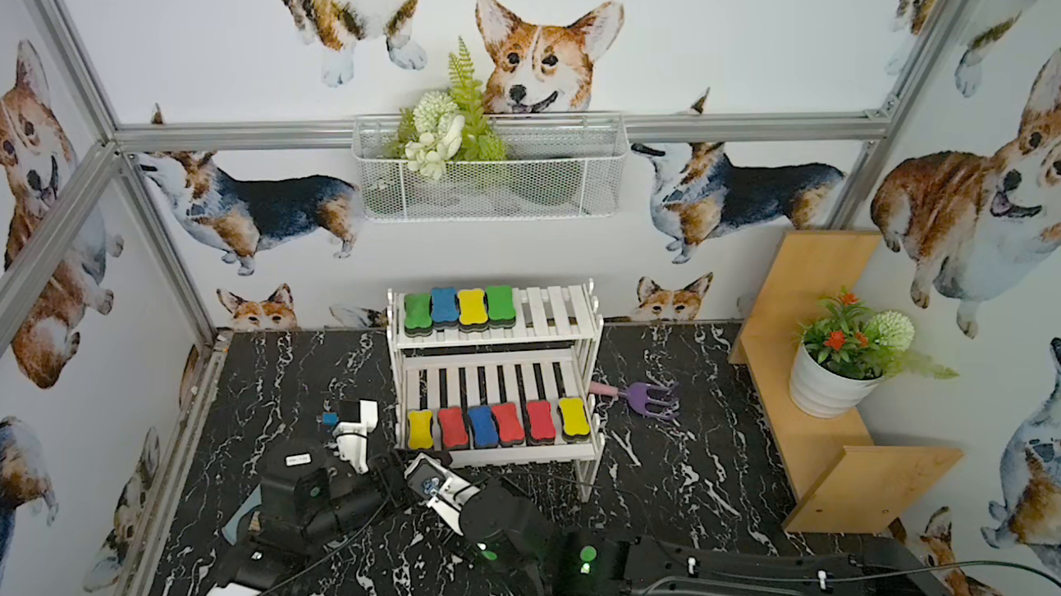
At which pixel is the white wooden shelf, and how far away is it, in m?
(553, 338), 0.849 m
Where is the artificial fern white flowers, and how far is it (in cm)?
(441, 129), 80.3 cm
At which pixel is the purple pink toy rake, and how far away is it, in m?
(642, 394), 1.131 m
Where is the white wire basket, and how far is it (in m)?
(548, 155), 0.955 m
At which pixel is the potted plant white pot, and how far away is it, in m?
(846, 349), 0.902 m
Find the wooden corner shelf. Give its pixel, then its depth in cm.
(839, 481), 83.1 cm
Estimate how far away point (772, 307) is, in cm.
108.1
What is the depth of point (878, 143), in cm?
96.2
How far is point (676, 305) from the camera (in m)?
1.256
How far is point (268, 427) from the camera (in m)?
1.092
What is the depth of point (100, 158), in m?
0.898
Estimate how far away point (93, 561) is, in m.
0.907
